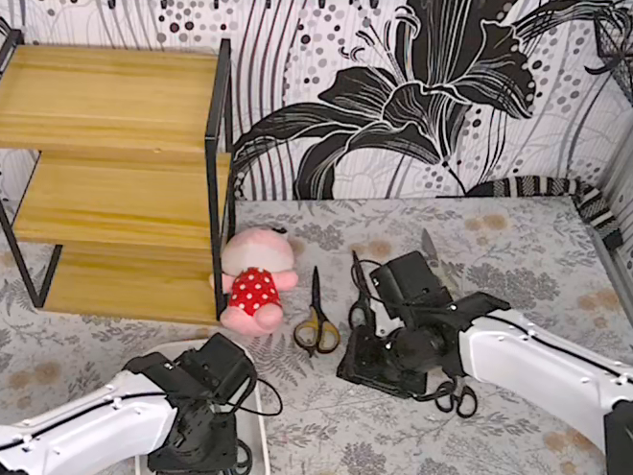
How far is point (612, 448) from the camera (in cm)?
49.9
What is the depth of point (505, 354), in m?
0.61
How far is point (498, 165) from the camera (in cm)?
122.8
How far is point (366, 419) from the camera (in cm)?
97.7
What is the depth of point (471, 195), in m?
1.25
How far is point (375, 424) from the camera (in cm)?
97.1
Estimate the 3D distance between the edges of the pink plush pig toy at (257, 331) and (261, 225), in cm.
16.6
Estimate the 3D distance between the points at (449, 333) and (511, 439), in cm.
36.9
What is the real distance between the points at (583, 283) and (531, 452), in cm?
33.5
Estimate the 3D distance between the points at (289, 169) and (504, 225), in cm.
38.2
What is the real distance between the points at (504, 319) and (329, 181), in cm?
63.5
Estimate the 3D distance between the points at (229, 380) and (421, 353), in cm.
19.8
